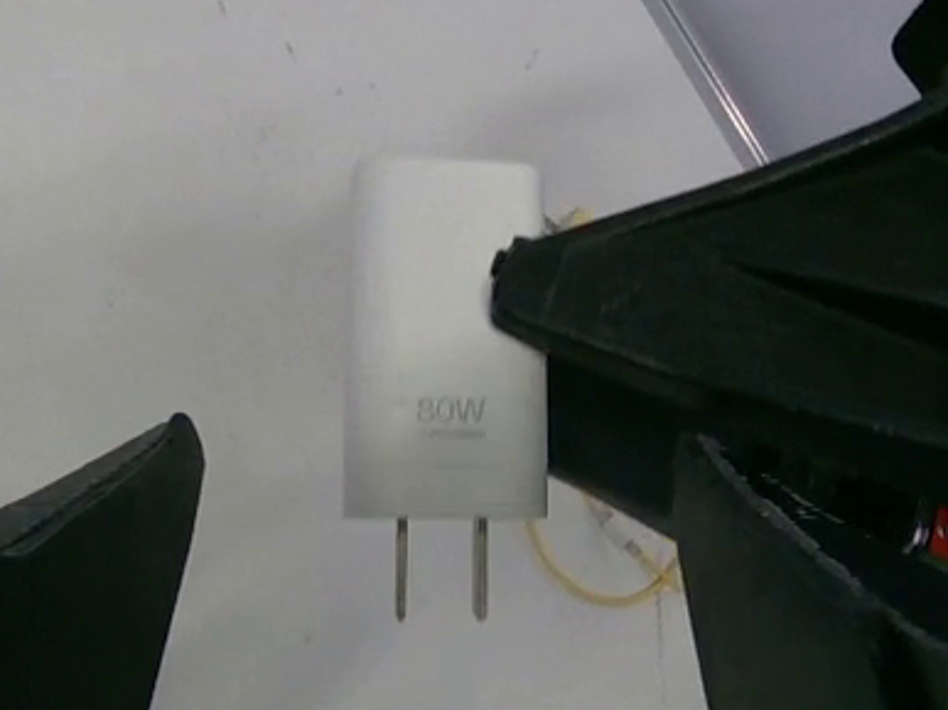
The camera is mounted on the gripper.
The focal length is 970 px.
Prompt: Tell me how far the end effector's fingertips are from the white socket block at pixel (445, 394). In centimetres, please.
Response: Approx. 1.1 centimetres.

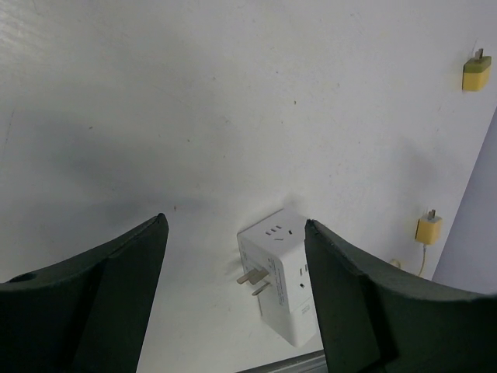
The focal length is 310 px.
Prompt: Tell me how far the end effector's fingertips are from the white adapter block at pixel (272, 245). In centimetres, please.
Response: Approx. 10.3 centimetres.

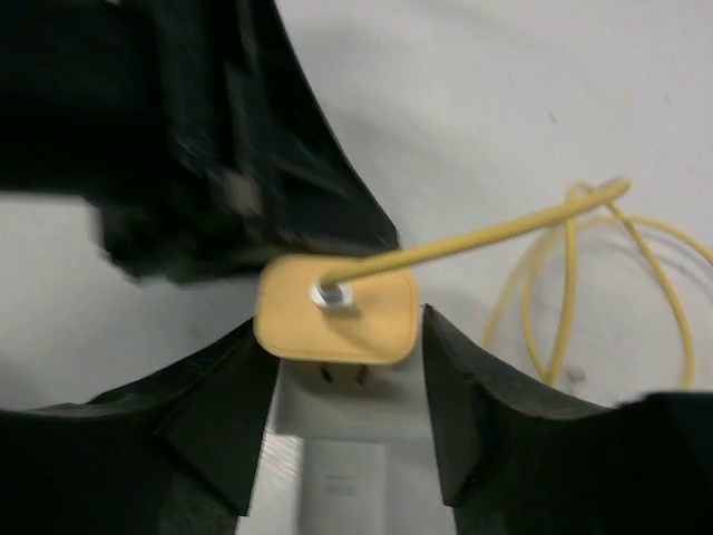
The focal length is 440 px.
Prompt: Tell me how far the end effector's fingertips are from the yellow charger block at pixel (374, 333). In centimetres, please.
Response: Approx. 3.3 centimetres.

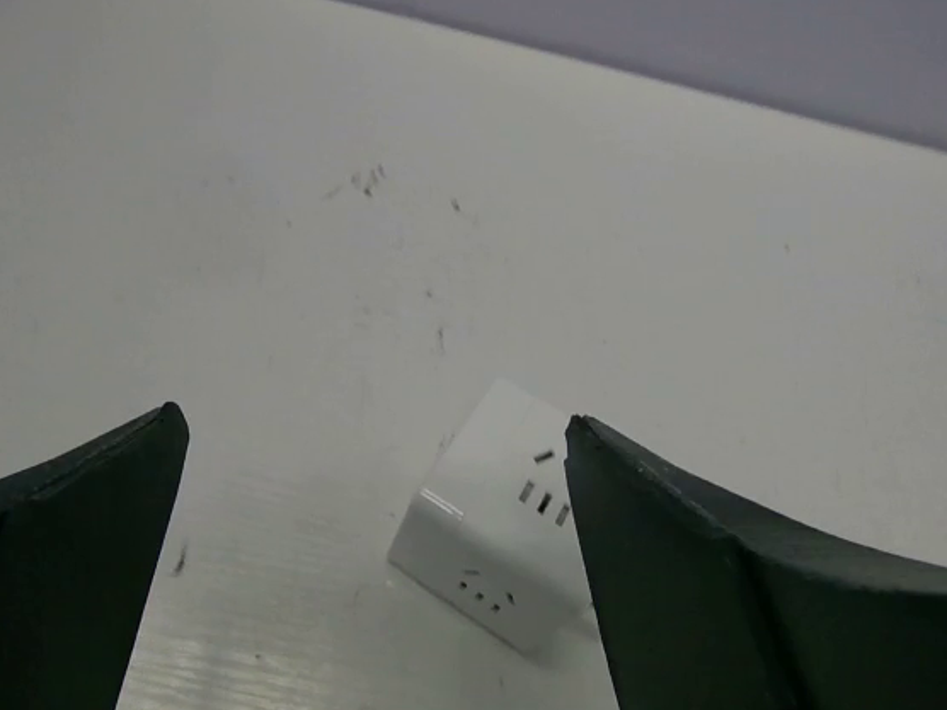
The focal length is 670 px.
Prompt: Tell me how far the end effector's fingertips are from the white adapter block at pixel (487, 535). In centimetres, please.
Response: Approx. 6.7 centimetres.

